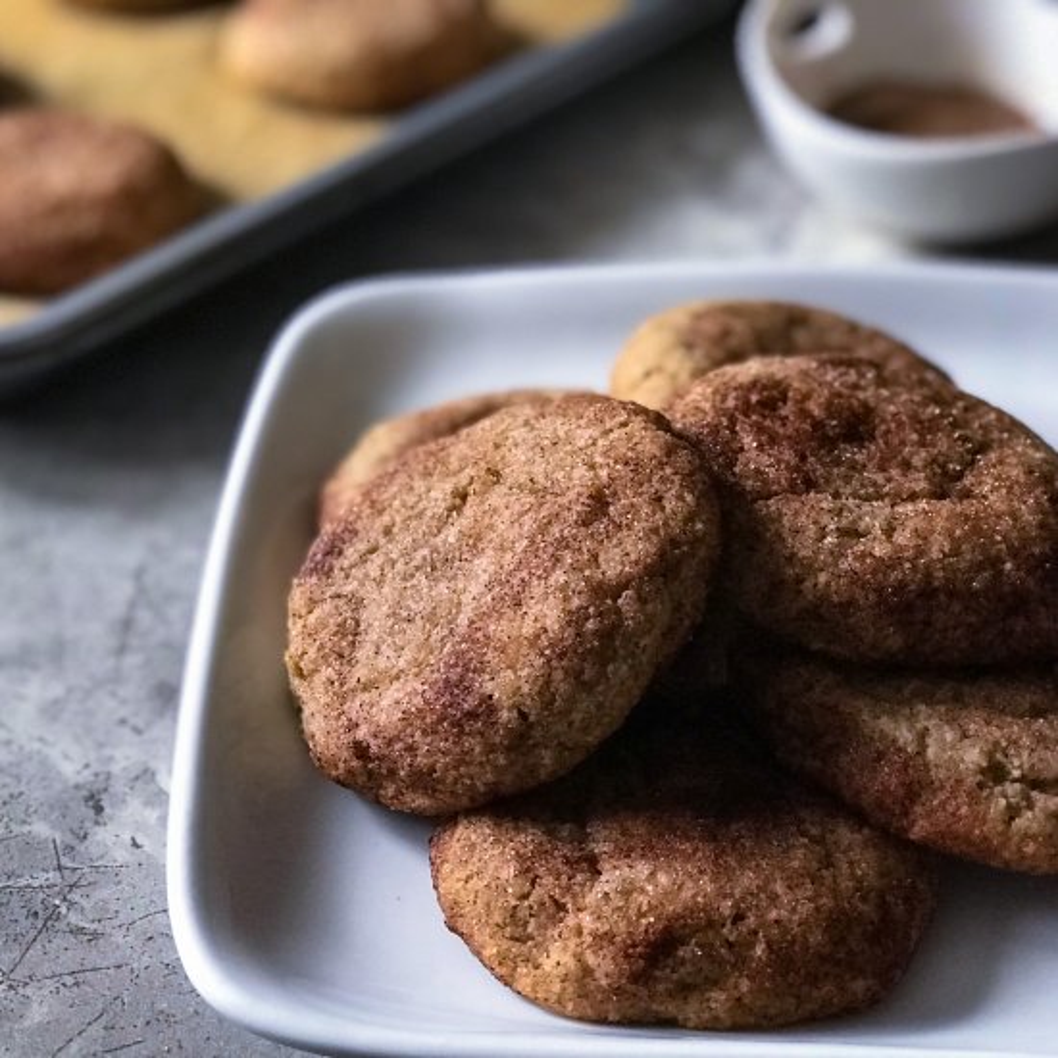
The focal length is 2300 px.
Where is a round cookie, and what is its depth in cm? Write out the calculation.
Location: (681, 889)
Endpoints: (431, 862), (928, 912)
Span in pixels = sqrt((928 - 431)^2 + (912 - 862)^2) = 500 px
Actual span ≈ 6.8 cm
Depth = focal length * actual span / span in pixels = 2300 * 6.8 / 500 = 31.3 cm
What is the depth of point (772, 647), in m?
0.33
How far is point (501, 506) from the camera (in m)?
0.33
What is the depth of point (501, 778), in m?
0.32
